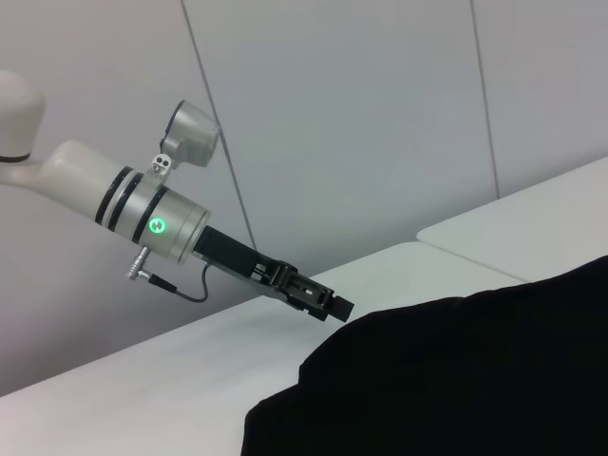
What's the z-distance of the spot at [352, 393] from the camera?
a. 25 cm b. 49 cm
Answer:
b.
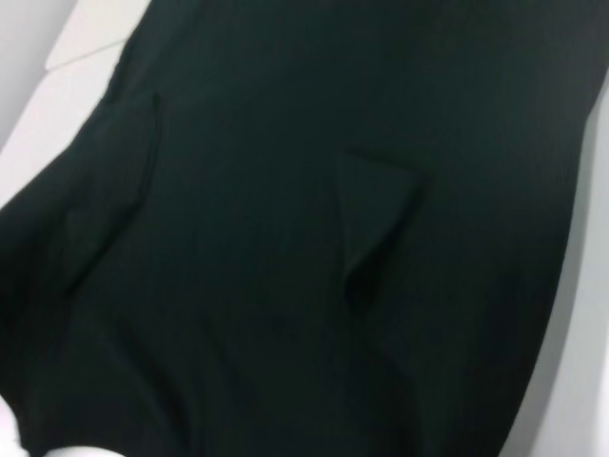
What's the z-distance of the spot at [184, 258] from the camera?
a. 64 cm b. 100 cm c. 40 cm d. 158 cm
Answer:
c.
